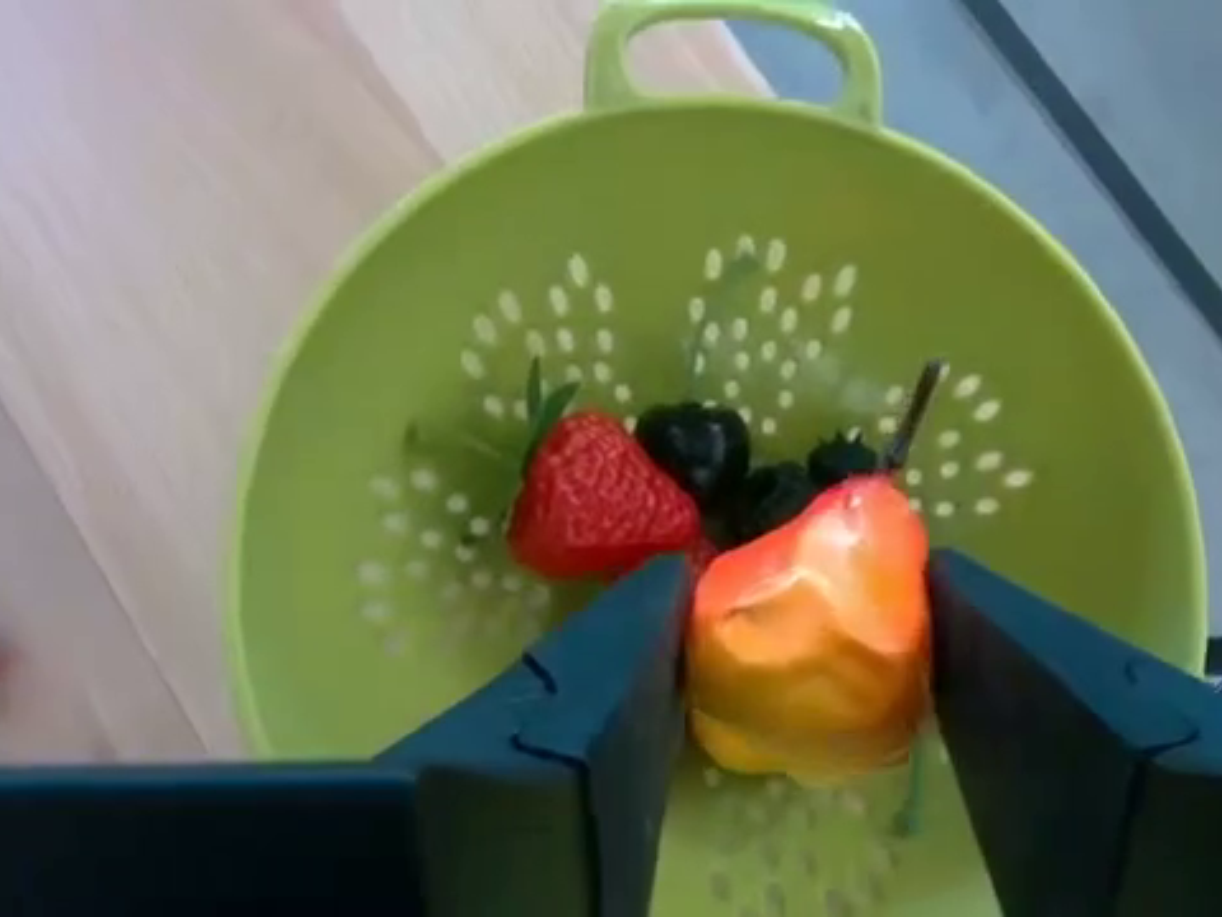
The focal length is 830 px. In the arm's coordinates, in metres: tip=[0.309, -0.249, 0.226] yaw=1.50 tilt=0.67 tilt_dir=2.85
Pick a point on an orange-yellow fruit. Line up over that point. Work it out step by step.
Orange-yellow fruit: pixel (808, 635)
Going straight down, the gripper lands at: (815, 599)
Offset right in the picture ≈ -0.005 m
Offset up in the picture ≈ -0.005 m
Picture right, in the arm's axes = (cos(yaw), sin(yaw)) = (cos(1.50), sin(1.50)) = (0.071, 0.997)
Picture up, in the arm's axes = (-sin(yaw), cos(yaw)) = (-0.997, 0.071)
Move = offset right · picture right + offset up · picture up = -0.005 · (0.071, 0.997) + (-0.005) · (-0.997, 0.071) = (0.005, -0.005) m
Target = tip + move = (0.309, -0.249) + (0.005, -0.005) = (0.314, -0.254) m
Distance to move = √(0.005² + (-0.005)²) = 0.007 m
Lined up to begin with (within 0.02 m)? 0.007 < 0.02, so yes
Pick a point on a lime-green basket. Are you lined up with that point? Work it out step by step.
Lime-green basket: pixel (441, 332)
Going straight down, the gripper lands at: (815, 599)
Offset right in the picture ≈ -0.055 m
Offset up in the picture ≈ 0.045 m
Picture right, in the arm's axes = (cos(yaw), sin(yaw)) = (cos(1.50), sin(1.50)) = (0.071, 0.997)
Picture up, in the arm's axes = (-sin(yaw), cos(yaw)) = (-0.997, 0.071)
Move = offset right · picture right + offset up · picture up = -0.055 · (0.071, 0.997) + 0.045 · (-0.997, 0.071) = (-0.049, -0.052) m
Target = tip + move = (0.309, -0.249) + (-0.049, -0.052) = (0.260, -0.301) m
Distance to move = √((-0.049)² + (-0.052)²) = 0.071 m
Lined up (within 0.02 m)? 0.071 ≥ 0.02, so no
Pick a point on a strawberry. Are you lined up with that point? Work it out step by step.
Strawberry: pixel (599, 492)
Going straight down, the gripper lands at: (815, 599)
Offset right in the picture ≈ -0.029 m
Offset up in the picture ≈ 0.023 m
Picture right, in the arm's axes = (cos(yaw), sin(yaw)) = (cos(1.50), sin(1.50)) = (0.071, 0.997)
Picture up, in the arm's axes = (-sin(yaw), cos(yaw)) = (-0.997, 0.071)
Move = offset right · picture right + offset up · picture up = -0.029 · (0.071, 0.997) + 0.023 · (-0.997, 0.071) = (-0.025, -0.027) m
Target = tip + move = (0.309, -0.249) + (-0.025, -0.027) = (0.284, -0.276) m
Distance to move = √((-0.025)² + (-0.027)²) = 0.037 m
Lined up (within 0.02 m)? 0.037 ≥ 0.02, so no
